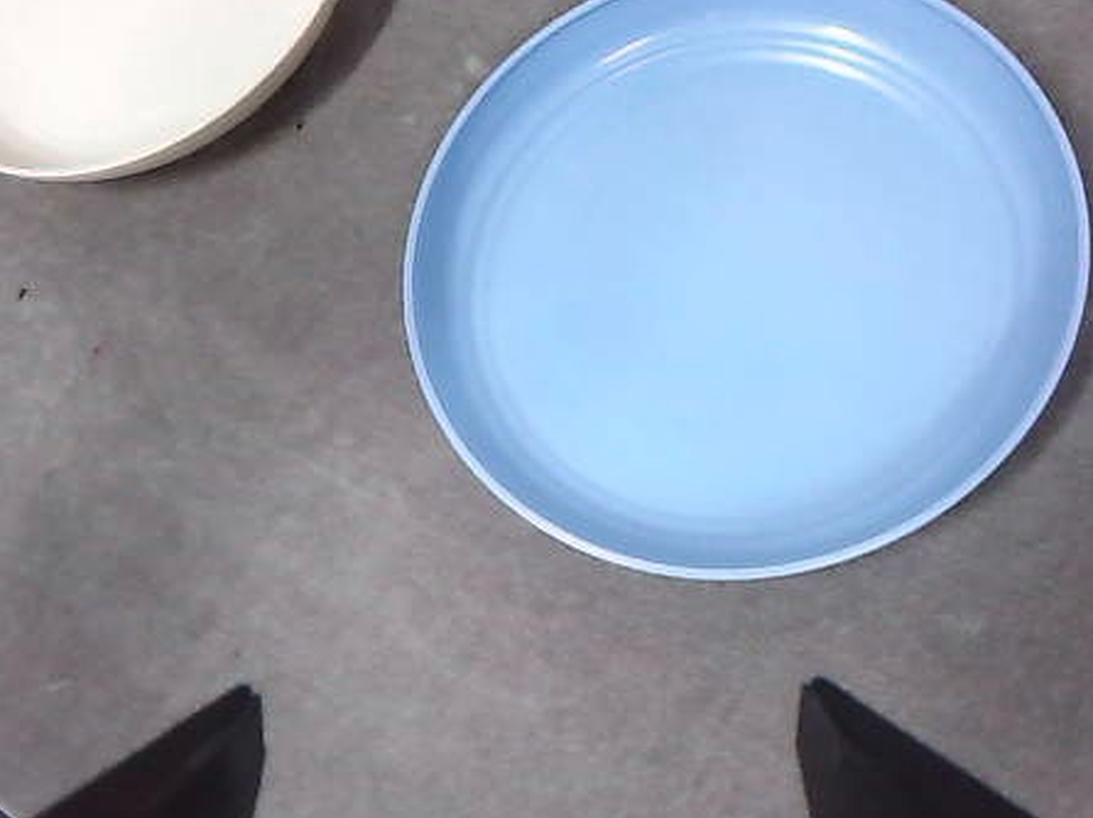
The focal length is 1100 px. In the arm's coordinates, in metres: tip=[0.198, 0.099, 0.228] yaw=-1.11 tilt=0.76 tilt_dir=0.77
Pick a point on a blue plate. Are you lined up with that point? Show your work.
Blue plate: at (751, 263)
Spot straight below the gripper: (727, 805)
Offset right in the picture ≈ 0.017 m
Offset up in the picture ≈ 0.163 m
Picture right, in the arm's axes = (cos(yaw), sin(yaw)) = (cos(-1.11), sin(-1.11)) = (0.445, -0.896)
Picture up, in the arm's axes = (-sin(yaw), cos(yaw)) = (0.896, 0.445)
Move = offset right × picture right + offset up × picture up = 0.017 × (0.445, -0.896) + 0.163 × (0.896, 0.445) = (0.154, 0.057) m
New position = tip + move = (0.198, 0.099) + (0.154, 0.057) = (0.352, 0.156) m
Length of the move = √(0.154² + 0.057²) = 0.164 m
Lined up (within 0.02 m)? 0.164 ≥ 0.02, so no
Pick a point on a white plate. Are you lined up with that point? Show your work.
White plate: at (118, 8)
Spot straight below the gripper: (727, 805)
Offset right in the picture ≈ -0.218 m
Offset up in the picture ≈ 0.296 m
Picture right, in the arm's axes = (cos(yaw), sin(yaw)) = (cos(-1.11), sin(-1.11)) = (0.445, -0.896)
Picture up, in the arm's axes = (-sin(yaw), cos(yaw)) = (0.896, 0.445)
Move = offset right × picture right + offset up × picture up = -0.218 × (0.445, -0.896) + 0.296 × (0.896, 0.445) = (0.168, 0.327) m
New position = tip + move = (0.198, 0.099) + (0.168, 0.327) = (0.366, 0.426) m
Length of the move = √(0.168² + 0.327²) = 0.368 m
Lined up (within 0.02 m)? 0.368 ≥ 0.02, so no
